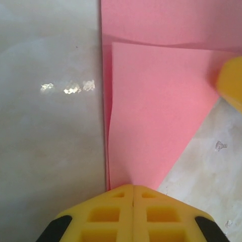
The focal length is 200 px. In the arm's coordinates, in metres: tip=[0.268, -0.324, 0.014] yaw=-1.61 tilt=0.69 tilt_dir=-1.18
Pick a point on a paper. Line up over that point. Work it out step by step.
Paper: pixel (160, 116)
Spot straight below the gripper: (130, 193)
Offset right in the image: about 0.015 m
Offset up in the image: about 0.037 m
Image right, in the arm's axes = (cos(yaw), sin(yaw)) = (cos(-1.61), sin(-1.61)) = (-0.039, -0.999)
Image up, in the arm's axes = (-sin(yaw), cos(yaw)) = (0.999, -0.039)
Move = offset right * image right + offset up * image up = 0.015 * (-0.039, -0.999) + 0.037 * (0.999, -0.039) = (0.036, -0.016) m
New position = tip + move = (0.268, -0.324) + (0.036, -0.016) = (0.304, -0.340) m
Distance to move = sqrt(0.036^2 + (-0.016)^2) = 0.039 m
Lined up already (within 0.02 m)? 0.039 >= 0.02, so no
